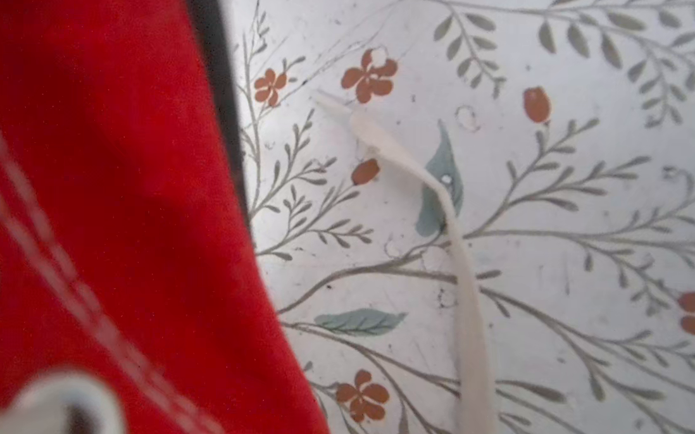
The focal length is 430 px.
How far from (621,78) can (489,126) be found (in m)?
0.03

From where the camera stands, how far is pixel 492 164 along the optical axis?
0.13 m

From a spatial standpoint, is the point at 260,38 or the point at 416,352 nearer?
the point at 416,352

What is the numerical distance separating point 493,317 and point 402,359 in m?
0.03

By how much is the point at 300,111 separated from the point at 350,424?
0.10 metres

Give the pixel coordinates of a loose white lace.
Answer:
[468, 322]

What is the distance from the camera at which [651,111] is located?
0.415ft

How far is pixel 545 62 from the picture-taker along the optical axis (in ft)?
0.44

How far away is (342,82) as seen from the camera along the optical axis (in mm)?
147

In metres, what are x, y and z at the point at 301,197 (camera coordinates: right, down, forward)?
(-0.017, -0.006, 0.147)

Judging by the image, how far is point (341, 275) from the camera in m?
0.14

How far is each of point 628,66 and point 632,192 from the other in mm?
31

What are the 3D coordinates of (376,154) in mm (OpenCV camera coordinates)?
(8, -19, 142)

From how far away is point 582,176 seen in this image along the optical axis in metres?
0.13

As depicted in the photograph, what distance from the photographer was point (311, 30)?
152mm

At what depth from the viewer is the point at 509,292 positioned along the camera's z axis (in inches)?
5.11

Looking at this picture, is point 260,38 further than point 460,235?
Yes
